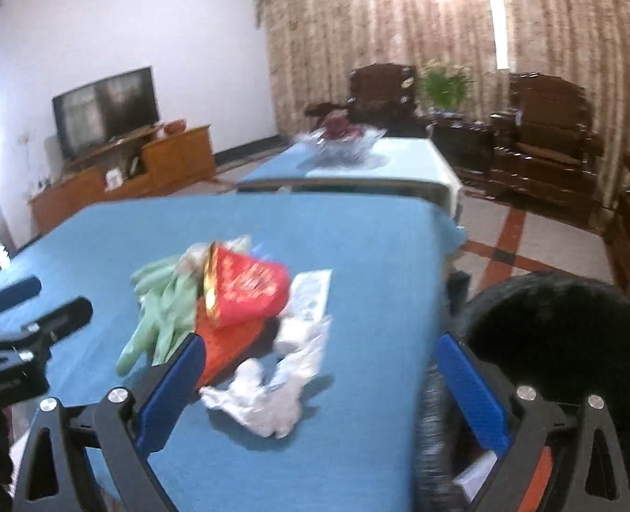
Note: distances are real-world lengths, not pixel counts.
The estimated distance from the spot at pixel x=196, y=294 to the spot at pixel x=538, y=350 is 39.4cm.
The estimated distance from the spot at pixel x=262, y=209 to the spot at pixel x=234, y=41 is 375.4cm.
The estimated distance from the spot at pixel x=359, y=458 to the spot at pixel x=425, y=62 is 297.1cm.
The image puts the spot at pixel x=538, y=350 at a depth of 25.8cm.
